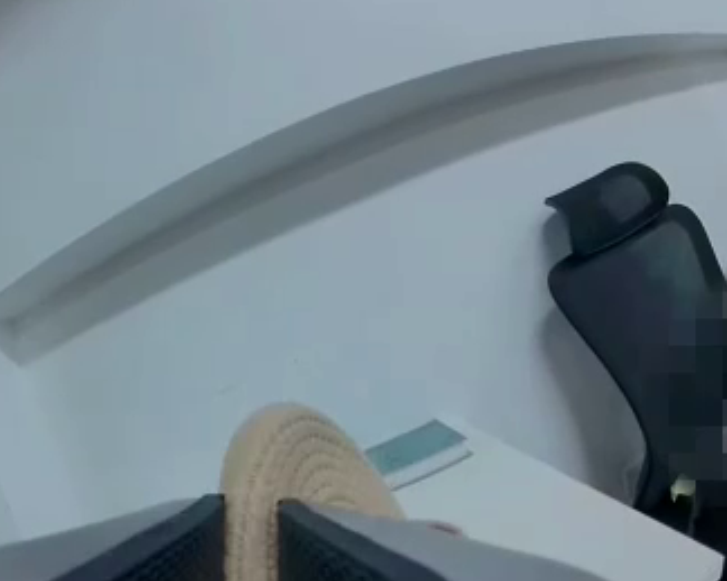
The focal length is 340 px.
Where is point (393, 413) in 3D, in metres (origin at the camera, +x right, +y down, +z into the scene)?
(0.078, 0.279, 0.768)

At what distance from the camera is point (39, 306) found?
26.27 inches

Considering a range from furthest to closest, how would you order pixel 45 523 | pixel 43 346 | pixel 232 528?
pixel 43 346 > pixel 45 523 > pixel 232 528

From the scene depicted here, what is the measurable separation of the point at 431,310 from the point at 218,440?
591mm

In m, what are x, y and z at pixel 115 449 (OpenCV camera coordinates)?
(-0.612, 0.411, 0.643)

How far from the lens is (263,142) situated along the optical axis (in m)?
0.68

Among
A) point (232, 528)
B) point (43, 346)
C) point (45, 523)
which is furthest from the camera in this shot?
point (43, 346)

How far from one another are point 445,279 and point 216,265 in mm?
550

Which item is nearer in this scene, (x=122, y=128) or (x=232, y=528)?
(x=232, y=528)

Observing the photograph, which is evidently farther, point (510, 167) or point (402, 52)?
point (510, 167)

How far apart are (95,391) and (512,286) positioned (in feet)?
3.61

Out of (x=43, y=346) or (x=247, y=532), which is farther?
(x=43, y=346)

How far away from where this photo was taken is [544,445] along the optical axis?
80.9 centimetres

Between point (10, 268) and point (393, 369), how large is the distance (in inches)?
38.45

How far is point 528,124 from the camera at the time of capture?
963 millimetres

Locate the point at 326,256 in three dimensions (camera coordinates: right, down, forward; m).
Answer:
(-0.085, -0.080, 0.807)

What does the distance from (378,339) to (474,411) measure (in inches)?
11.36

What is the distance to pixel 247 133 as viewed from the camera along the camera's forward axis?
2.180ft

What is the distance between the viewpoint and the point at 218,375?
721mm

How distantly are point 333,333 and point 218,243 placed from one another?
0.35 m

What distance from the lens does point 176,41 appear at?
0.69 metres

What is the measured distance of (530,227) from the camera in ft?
2.95

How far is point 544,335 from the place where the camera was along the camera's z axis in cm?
85.4
